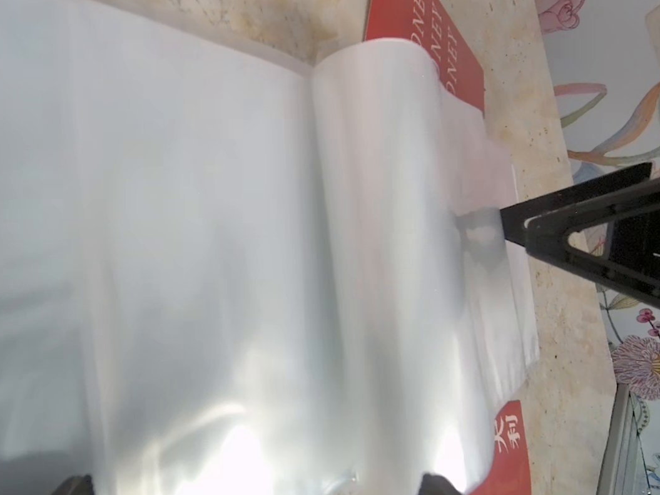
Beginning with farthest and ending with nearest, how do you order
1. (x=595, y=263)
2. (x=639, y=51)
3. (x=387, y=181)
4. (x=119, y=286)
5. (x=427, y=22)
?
(x=639, y=51)
(x=427, y=22)
(x=595, y=263)
(x=387, y=181)
(x=119, y=286)

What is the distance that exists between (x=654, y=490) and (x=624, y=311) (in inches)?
10.87

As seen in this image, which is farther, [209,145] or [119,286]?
[209,145]

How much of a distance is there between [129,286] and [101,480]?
0.147 feet

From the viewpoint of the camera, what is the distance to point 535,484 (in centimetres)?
33.1

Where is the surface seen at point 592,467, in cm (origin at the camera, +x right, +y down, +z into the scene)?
(25.3, 20.7, 46.3)

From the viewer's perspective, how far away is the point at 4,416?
0.257ft

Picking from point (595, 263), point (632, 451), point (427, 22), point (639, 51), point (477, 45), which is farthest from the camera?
point (632, 451)

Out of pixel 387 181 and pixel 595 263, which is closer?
pixel 387 181

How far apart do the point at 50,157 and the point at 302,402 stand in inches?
4.14

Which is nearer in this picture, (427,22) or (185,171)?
(185,171)

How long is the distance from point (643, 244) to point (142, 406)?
0.213 metres

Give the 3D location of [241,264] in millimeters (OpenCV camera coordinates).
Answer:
(-30, 5, 134)

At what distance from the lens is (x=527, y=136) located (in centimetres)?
42.5

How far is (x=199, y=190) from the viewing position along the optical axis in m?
0.126

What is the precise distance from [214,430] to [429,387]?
7.3 cm

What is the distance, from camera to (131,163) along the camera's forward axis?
0.360ft

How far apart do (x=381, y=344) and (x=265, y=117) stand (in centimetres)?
8.7

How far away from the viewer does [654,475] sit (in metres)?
0.692

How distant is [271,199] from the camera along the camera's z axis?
15.0 centimetres

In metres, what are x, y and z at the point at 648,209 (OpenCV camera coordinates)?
(0.118, -0.013, 0.186)

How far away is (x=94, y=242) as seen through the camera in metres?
0.099

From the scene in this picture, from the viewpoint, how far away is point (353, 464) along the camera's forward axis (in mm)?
161
